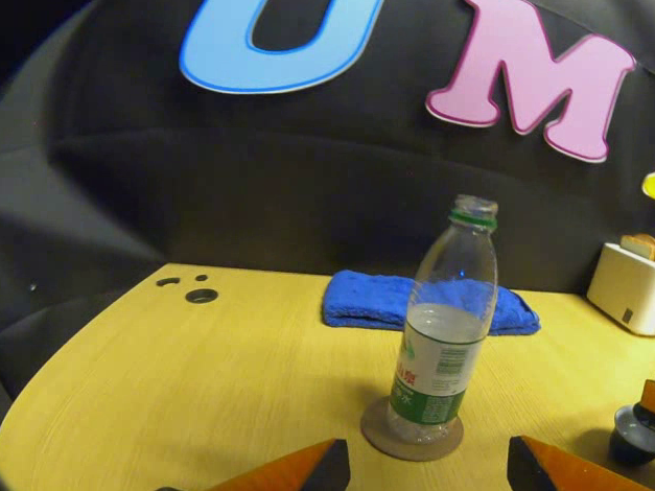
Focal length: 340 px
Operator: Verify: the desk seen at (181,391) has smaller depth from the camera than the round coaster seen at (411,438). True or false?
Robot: False.
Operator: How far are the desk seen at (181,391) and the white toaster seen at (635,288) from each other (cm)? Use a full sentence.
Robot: The distance separating the desk seen at (181,391) and the white toaster seen at (635,288) is roughly 73.3cm.
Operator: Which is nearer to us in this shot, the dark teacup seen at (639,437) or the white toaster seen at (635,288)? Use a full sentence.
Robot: In the comparison between the dark teacup seen at (639,437) and the white toaster seen at (635,288), the closer to the camera is the dark teacup.
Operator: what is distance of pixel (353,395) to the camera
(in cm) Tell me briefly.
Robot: Pixel (353,395) sits 31.2cm from the camera.
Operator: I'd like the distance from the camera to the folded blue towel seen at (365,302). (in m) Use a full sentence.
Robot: The folded blue towel seen at (365,302) lies at roughly 0.455m from the camera.
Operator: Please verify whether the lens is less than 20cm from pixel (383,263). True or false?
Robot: False.
